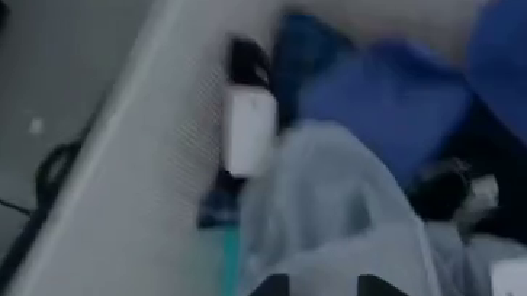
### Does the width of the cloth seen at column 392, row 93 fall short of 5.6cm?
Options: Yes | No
No

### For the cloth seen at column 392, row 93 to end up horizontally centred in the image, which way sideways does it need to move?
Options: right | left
left

